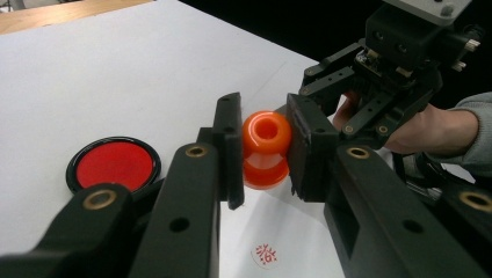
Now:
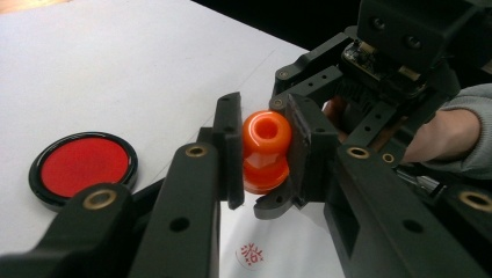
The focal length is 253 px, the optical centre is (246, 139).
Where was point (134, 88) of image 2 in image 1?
[155, 96]
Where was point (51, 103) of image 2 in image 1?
[82, 109]
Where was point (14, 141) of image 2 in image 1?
[51, 144]
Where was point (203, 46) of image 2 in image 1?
[219, 58]
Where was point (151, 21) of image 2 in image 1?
[170, 33]
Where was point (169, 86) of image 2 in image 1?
[188, 95]
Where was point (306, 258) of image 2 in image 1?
[317, 260]
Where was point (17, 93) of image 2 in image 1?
[53, 100]
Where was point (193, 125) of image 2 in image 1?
hidden
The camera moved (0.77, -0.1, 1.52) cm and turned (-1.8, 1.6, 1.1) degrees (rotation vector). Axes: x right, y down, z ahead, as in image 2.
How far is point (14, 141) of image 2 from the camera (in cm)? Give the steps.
Same point in image 1: (51, 144)
Lens distortion: small
Corrected for the turn = (51, 144) rotated by (1.8, -1.6, -1.1) degrees = (40, 140)
Parallax in x = 40 − 14 = 26 px
Pixels from centre = 40 − 246 = -206 px
Depth = (focal length × move right − pixels from centre × move ahead) ÷ parallax = (253 × 0.77 − (-206) × 1.52) ÷ 26 = (194.81 − (-313.12)) ÷ 26 = 507.93 ÷ 26 = 19.5 cm
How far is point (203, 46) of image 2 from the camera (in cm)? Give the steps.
Same point in image 1: (219, 58)
Lens distortion: small
Corrected for the turn = (219, 58) rotated by (1.8, -1.6, -1.1) degrees = (210, 49)
Parallax in x = 210 − 203 = 7 px, too small to triangulate
Estimated depth ≈ 38.3 cm
